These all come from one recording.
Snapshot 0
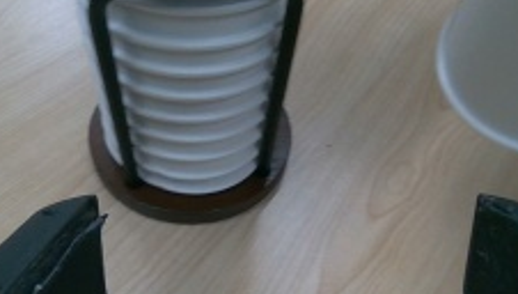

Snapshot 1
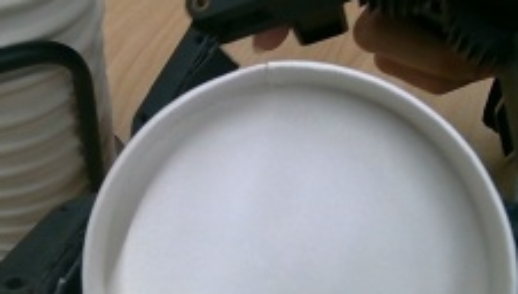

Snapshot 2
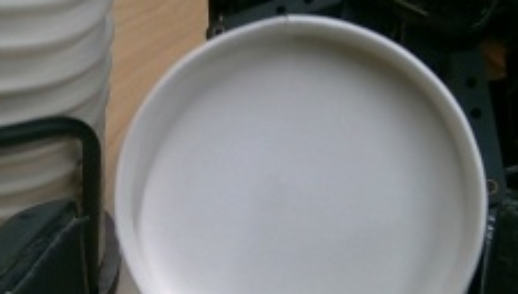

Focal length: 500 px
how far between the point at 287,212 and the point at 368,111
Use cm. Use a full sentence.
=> The estimated distance from the point at 368,111 to the point at 287,212 is 3.1 cm.
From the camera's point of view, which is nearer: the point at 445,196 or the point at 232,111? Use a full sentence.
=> In the depth comparison of the point at 445,196 and the point at 232,111, the closer one is the point at 445,196.
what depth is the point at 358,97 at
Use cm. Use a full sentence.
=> The point at 358,97 sits 12.3 cm from the camera.
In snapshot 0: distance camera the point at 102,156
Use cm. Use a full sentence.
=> The point at 102,156 sits 24.9 cm from the camera.
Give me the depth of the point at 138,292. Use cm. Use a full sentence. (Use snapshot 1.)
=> Along the camera's viewing axis, the point at 138,292 is 7.4 cm out.
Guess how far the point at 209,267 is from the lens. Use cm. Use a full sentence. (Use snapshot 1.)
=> The point at 209,267 sits 7.4 cm from the camera.
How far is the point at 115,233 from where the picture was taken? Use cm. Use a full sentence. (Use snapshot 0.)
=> The point at 115,233 has a depth from the camera of 23.4 cm.
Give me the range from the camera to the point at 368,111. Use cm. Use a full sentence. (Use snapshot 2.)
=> Looking through the camera, the point at 368,111 is about 12.3 cm away.
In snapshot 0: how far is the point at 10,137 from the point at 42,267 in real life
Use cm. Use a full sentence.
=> In the real scene, the point at 42,267 and the point at 10,137 are separated by 22.0 cm, point to point.
